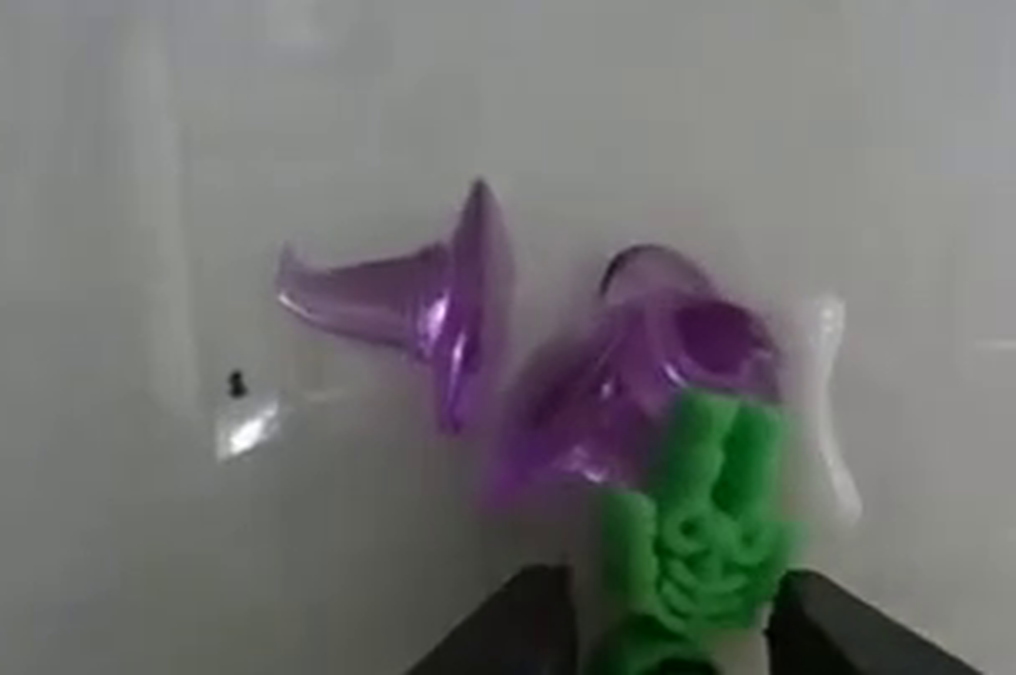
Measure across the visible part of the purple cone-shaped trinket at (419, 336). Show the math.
Physical size ~ 1.8 cm
Endpoints: (391, 259), (454, 432)
Apparent size = sqrt((454 - 391)**2 + (432 - 259)**2) = 184 px
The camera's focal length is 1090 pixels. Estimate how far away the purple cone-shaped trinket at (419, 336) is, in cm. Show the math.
Depth = focal length * physical size / apparent size = 1090 * 1.8 / 184 = 10.7 cm
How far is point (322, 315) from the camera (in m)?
0.106
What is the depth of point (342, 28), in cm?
10.8
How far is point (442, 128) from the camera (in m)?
0.109
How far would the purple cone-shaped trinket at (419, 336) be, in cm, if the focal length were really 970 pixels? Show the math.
Depth = focal length * physical size / apparent size = 970 * 1.8 / 184 = 9.5 cm
